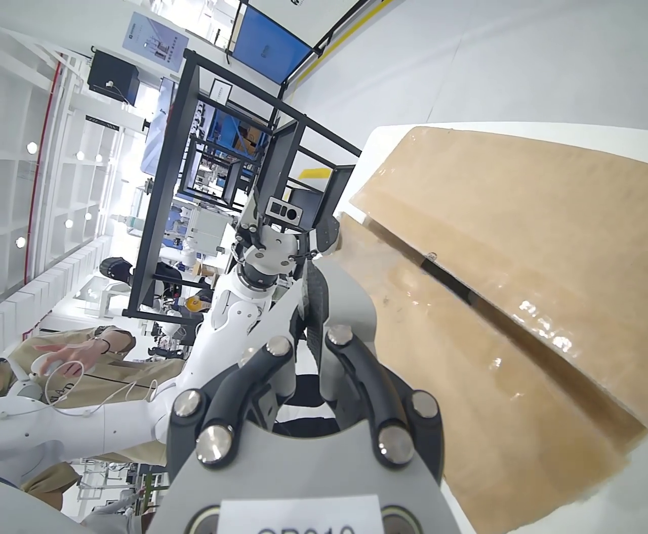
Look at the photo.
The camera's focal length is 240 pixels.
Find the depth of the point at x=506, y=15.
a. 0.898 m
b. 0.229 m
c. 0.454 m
a.
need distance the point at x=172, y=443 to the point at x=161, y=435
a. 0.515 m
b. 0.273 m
a.
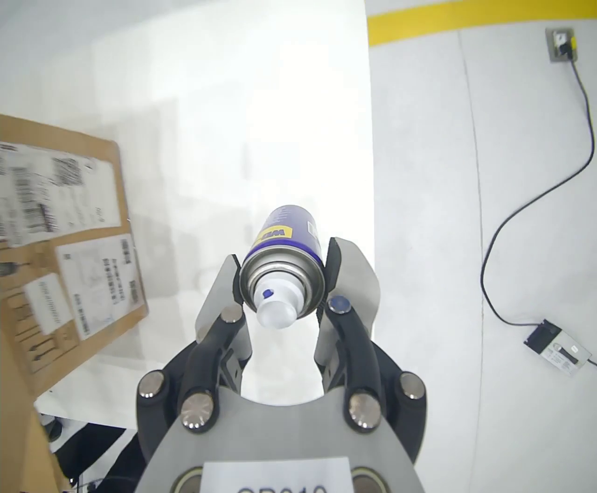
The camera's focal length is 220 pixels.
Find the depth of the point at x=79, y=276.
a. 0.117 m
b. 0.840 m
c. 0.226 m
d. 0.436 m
c.
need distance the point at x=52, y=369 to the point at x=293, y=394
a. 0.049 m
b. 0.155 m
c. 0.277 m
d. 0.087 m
c.
